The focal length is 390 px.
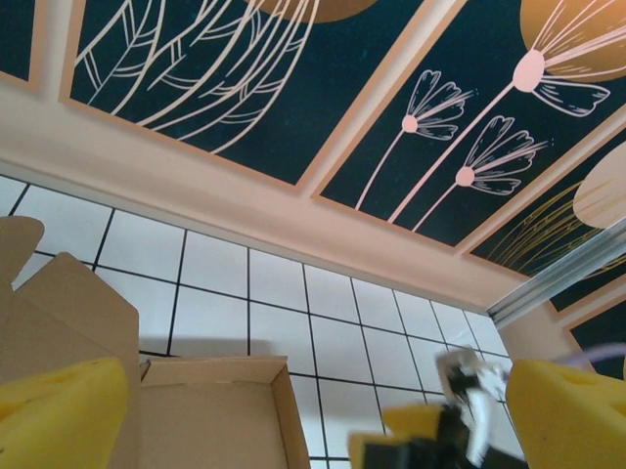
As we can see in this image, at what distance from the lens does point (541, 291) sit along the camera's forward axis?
84.2 cm

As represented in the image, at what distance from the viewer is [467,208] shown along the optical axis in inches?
26.27

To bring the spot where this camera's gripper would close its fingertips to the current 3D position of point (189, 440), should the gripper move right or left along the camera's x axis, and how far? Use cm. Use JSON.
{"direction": "left", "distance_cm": 12.6}

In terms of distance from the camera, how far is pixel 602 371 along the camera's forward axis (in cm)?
72.5

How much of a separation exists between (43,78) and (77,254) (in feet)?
0.668

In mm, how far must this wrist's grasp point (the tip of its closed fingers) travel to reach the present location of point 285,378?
392

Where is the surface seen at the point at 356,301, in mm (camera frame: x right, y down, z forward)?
(78, 111, 667)

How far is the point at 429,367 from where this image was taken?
656 mm

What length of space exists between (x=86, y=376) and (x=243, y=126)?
46.2cm

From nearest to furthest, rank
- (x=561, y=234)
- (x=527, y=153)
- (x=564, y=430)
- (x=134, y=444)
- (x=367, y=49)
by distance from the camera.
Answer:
(x=564, y=430), (x=134, y=444), (x=367, y=49), (x=527, y=153), (x=561, y=234)

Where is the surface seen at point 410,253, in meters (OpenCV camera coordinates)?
(0.189, 0.032, 0.736)

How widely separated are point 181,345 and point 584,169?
2.208ft

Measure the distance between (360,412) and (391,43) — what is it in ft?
1.549

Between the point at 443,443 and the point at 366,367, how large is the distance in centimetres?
29.0

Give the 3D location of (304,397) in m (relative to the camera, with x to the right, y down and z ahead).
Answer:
(-0.008, 0.206, 0.495)

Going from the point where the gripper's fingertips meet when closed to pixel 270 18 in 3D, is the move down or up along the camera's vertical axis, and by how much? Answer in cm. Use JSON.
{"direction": "up", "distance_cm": 27.1}

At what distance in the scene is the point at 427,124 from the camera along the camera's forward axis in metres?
0.535

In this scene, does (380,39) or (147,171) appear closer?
(380,39)

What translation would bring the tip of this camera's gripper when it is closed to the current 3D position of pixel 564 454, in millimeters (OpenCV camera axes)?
(48, 9, -19)

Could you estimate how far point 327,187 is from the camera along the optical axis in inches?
23.46

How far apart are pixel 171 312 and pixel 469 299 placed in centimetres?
66.1

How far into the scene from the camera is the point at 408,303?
0.743 meters

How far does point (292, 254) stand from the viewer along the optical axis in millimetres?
659

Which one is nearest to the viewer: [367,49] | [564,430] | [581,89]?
[564,430]

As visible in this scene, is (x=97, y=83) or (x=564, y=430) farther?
(x=97, y=83)

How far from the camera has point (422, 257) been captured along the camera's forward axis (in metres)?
0.751
